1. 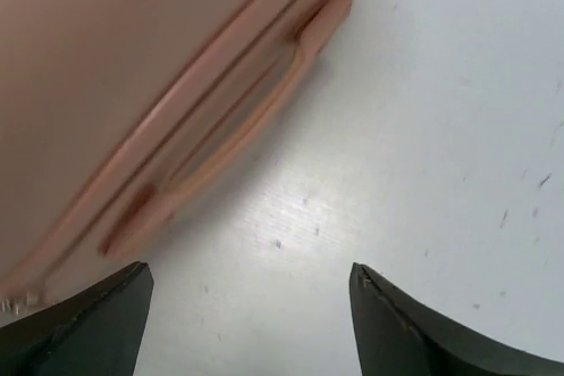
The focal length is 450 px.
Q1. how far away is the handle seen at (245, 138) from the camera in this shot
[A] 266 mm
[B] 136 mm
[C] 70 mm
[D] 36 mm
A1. A

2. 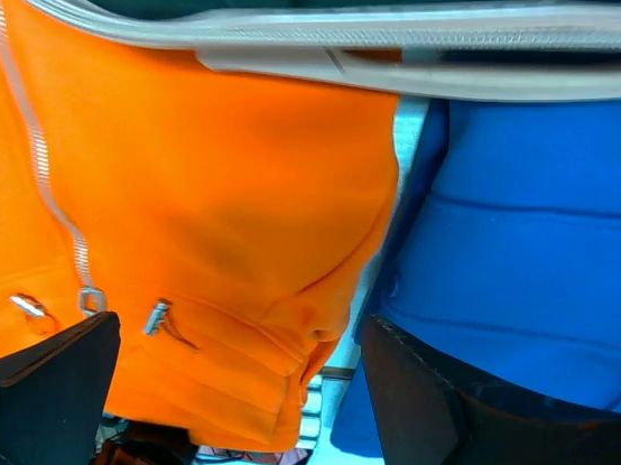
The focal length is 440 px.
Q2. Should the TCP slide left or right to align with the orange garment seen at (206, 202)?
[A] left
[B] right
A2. A

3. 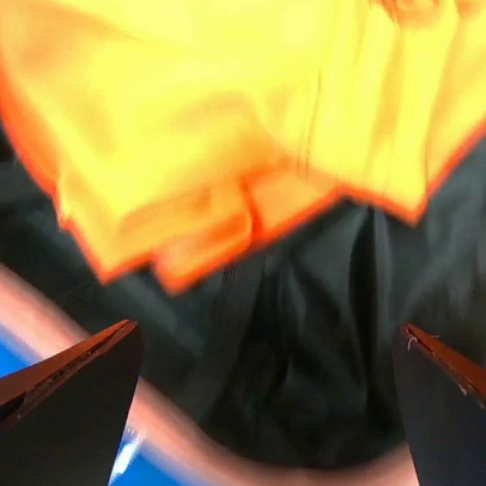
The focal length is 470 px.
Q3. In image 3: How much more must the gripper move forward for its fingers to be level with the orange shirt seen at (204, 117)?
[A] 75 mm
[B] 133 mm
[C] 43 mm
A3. B

